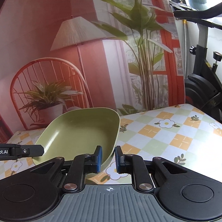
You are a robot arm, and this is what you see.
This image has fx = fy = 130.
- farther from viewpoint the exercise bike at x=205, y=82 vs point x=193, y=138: the exercise bike at x=205, y=82
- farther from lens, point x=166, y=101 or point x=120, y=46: point x=166, y=101
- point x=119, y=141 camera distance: 15.2 inches
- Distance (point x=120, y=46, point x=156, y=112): 13.2 inches
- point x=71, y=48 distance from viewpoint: 19.3 inches
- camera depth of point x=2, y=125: 22.8 inches
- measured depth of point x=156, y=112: 19.6 inches
